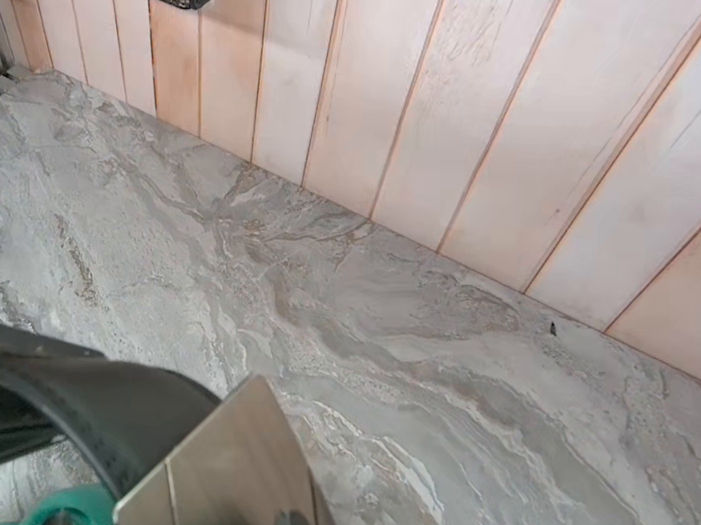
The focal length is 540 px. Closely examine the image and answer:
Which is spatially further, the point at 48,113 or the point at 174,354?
the point at 48,113

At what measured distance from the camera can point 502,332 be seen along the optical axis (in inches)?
20.82

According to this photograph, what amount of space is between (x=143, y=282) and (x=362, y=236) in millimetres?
224

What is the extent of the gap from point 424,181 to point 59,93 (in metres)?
0.47

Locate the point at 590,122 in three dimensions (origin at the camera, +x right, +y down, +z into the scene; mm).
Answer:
(161, -97, 460)

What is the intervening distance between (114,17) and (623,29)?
1.544 ft

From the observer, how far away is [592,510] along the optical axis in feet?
1.49

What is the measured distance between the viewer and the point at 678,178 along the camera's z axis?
45.8cm

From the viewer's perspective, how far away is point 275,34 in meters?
0.50

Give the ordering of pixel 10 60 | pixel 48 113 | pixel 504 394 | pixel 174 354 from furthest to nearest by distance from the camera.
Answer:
pixel 10 60
pixel 48 113
pixel 504 394
pixel 174 354

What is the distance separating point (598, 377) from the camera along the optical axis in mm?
520

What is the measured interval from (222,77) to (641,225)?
0.38 meters

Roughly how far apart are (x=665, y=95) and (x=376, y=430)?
0.29 m

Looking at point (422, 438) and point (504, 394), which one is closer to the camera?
point (422, 438)

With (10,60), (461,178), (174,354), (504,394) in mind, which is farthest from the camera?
(10,60)

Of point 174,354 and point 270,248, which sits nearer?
point 174,354

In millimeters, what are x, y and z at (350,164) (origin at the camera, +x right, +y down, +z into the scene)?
(-7, -93, 567)

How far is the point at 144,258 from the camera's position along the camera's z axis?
50.6 centimetres

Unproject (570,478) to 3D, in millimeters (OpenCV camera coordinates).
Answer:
(145, 144, 465)

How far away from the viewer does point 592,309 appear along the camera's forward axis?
1.796 feet

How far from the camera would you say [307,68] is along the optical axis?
0.51m

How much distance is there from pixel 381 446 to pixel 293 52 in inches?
12.97

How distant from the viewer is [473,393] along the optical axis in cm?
48.9
